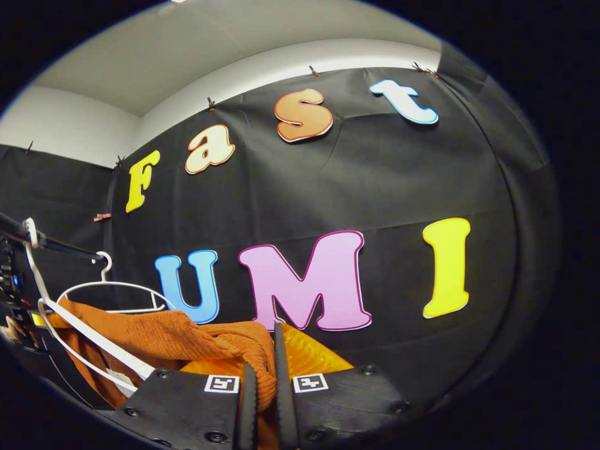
Checking point column 249, row 313 against point column 152, row 198, the farther from the camera turns out to be point column 152, row 198.
Comparing how far point column 267, row 240 and point column 222, row 140 are from the camera, the nearer is point column 267, row 240.
Along the camera's viewing axis, point column 237, row 233 is 0.555 m out.
Taking depth into account, point column 237, row 233 and point column 249, row 313 are 0.272 m apart.
